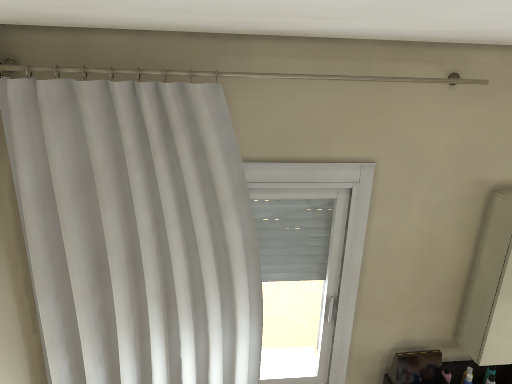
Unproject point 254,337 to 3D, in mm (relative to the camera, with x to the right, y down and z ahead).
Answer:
(-7, 662, 1842)

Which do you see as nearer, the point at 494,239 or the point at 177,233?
the point at 177,233

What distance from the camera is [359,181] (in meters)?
1.71

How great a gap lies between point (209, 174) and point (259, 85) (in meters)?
0.39

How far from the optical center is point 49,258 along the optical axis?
58.40 inches

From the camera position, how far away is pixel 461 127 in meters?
1.70

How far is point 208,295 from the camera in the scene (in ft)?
5.30

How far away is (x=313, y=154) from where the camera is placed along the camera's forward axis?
1662 mm

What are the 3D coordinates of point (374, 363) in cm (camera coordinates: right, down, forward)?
(60.9, 88.1, 208.1)

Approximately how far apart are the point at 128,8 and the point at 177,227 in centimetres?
102.6

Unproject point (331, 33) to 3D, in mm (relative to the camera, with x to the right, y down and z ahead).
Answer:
(212, -445, 1138)

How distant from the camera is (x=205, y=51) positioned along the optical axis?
1481 mm

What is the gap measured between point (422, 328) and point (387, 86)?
1.23 metres

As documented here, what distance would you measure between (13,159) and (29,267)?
0.43 metres

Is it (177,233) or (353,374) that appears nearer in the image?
(177,233)

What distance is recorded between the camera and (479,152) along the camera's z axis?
1.74 metres

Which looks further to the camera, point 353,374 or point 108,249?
point 353,374

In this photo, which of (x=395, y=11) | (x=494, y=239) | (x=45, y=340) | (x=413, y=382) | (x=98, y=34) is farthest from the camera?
(x=413, y=382)

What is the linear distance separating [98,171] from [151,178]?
20.1 centimetres

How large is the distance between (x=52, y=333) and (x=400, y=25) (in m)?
1.55

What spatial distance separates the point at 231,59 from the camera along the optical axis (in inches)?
59.07

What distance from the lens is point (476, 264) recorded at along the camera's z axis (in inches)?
75.51

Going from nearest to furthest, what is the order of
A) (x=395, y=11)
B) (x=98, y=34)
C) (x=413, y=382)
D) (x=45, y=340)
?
(x=395, y=11) → (x=98, y=34) → (x=45, y=340) → (x=413, y=382)
